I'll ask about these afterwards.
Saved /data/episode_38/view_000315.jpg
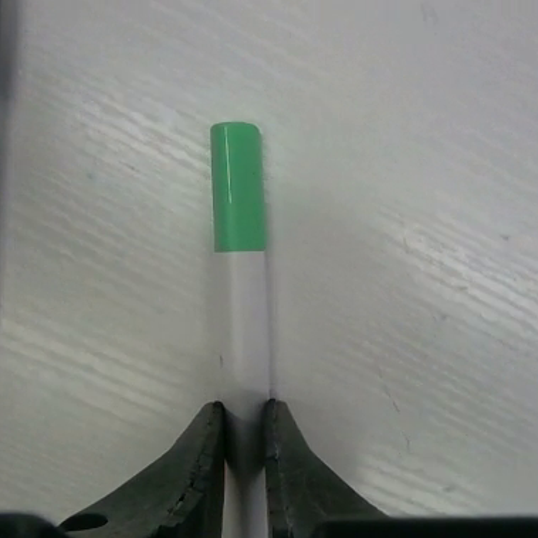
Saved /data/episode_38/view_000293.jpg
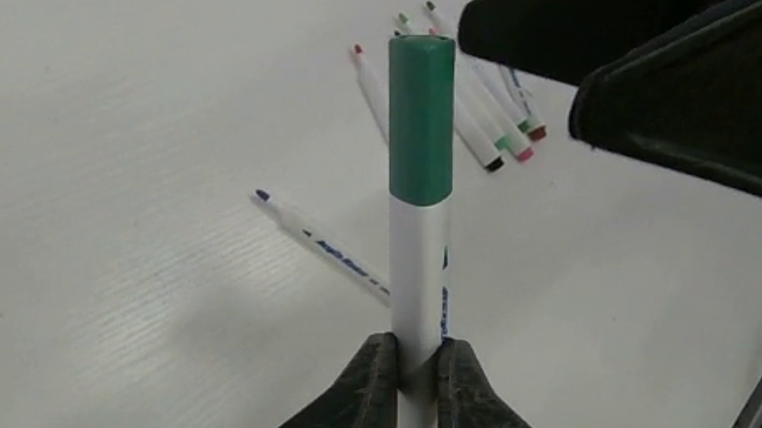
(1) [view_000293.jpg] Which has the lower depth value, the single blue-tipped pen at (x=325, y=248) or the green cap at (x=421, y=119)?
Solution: It's the green cap.
